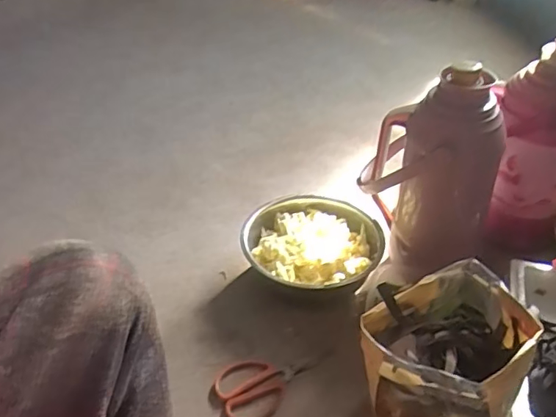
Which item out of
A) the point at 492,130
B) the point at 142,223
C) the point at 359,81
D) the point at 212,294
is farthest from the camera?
the point at 359,81

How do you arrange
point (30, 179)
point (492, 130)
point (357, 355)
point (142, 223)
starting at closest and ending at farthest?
1. point (492, 130)
2. point (357, 355)
3. point (142, 223)
4. point (30, 179)

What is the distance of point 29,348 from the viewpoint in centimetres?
34.2

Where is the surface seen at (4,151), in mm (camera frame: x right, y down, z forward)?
(-600, -126, 1193)

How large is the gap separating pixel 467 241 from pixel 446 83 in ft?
1.030

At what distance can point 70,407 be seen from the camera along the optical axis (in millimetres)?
344

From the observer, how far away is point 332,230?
3.137ft

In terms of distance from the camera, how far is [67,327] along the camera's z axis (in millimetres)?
354

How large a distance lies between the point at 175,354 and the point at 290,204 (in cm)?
33.6

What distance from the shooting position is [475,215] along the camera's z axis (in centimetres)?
88.2

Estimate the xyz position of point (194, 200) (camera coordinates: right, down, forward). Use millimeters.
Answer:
(-178, -17, 1147)

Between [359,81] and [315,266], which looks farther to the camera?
[359,81]

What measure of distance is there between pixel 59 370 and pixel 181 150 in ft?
3.081

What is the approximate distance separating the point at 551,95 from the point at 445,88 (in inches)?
9.24

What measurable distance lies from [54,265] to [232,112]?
1.102m

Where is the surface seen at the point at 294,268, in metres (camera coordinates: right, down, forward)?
(0.027, 0.100, 0.897)

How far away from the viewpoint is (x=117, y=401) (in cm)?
37.6

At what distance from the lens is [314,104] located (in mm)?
1499

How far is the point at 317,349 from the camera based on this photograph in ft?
2.712

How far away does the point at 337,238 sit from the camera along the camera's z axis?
943 millimetres

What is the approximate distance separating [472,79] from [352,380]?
46.6 cm

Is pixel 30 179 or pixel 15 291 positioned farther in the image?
pixel 30 179

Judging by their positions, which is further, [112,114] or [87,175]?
[112,114]
